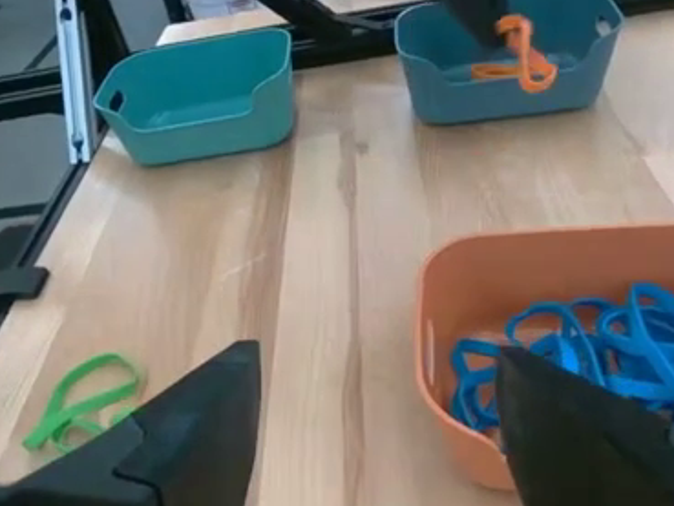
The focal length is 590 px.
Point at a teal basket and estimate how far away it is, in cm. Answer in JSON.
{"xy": [192, 99], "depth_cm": 52.7}
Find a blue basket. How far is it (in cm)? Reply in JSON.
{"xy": [570, 11], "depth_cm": 46.0}
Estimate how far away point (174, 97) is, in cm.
52.4
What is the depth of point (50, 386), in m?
0.328
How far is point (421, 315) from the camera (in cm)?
23.8
